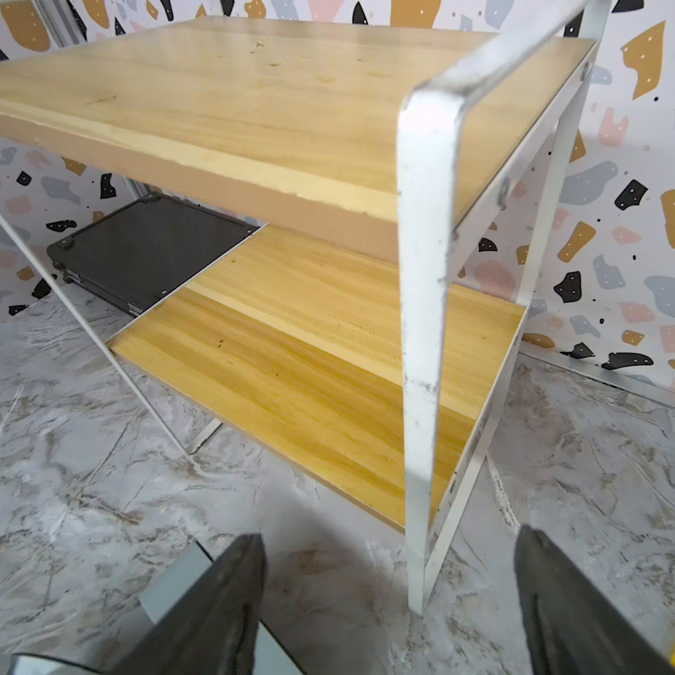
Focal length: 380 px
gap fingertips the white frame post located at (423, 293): 6 cm
